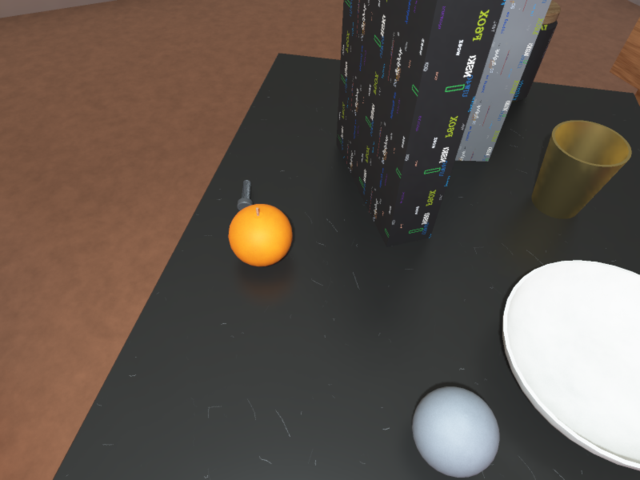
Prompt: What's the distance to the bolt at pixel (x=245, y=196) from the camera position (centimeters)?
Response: 54.7

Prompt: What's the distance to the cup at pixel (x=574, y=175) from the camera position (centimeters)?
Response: 48.8

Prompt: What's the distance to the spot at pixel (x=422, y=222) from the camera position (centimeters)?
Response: 49.8

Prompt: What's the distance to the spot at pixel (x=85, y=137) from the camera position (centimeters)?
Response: 205.7

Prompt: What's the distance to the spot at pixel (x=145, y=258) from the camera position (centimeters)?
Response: 160.9

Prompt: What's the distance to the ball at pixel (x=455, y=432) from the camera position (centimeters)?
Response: 32.2

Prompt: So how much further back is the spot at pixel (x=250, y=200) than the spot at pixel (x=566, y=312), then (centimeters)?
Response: 9.0

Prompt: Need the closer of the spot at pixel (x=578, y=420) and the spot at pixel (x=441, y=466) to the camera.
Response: spot at pixel (x=441, y=466)

